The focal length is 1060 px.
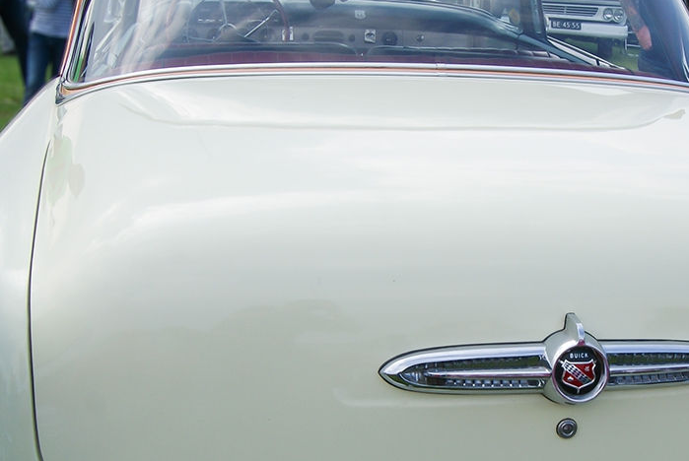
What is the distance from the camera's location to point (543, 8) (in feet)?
9.97

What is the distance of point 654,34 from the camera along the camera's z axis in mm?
2993

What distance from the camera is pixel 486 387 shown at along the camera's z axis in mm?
1691

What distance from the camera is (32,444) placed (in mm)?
1740

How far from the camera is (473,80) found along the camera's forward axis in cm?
263

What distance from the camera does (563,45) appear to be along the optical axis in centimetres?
298

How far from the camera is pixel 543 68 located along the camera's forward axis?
2.79 metres

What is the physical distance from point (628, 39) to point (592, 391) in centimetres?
157

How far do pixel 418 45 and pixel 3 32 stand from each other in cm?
1407

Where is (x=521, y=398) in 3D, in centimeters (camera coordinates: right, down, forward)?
(29, 28, 171)

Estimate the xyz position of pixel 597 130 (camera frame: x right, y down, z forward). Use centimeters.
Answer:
(55, -22, 226)

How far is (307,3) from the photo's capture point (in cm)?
291

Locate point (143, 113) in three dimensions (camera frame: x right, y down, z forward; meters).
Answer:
(-0.41, -0.24, 2.33)

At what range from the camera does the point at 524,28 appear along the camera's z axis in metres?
3.01

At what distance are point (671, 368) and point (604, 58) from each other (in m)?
1.44
